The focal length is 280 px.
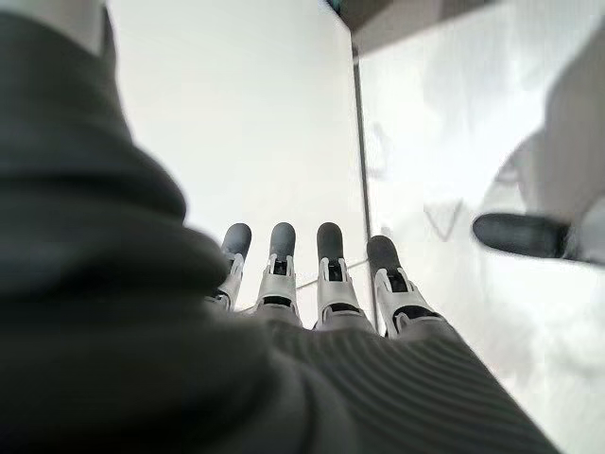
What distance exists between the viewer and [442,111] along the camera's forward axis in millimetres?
437

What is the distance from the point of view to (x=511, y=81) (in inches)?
15.15

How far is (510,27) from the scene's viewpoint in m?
0.38

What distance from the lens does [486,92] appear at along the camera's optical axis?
404mm

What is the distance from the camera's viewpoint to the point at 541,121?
372 mm

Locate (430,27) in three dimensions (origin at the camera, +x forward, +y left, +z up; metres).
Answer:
(0.428, -0.237, 0.316)

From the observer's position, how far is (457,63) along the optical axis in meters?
0.42

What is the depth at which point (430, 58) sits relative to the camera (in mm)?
436

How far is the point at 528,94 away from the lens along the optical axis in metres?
0.38

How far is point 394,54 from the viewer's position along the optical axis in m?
0.46
